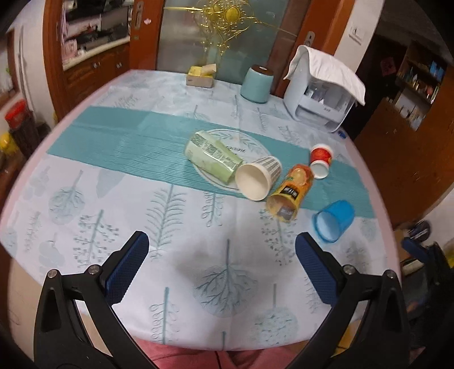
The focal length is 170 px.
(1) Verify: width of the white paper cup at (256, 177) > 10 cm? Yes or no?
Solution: no
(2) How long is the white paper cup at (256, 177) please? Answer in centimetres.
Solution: 9.6 cm
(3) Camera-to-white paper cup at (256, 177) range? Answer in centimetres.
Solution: 31.6 cm
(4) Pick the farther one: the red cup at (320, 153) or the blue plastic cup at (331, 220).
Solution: the red cup
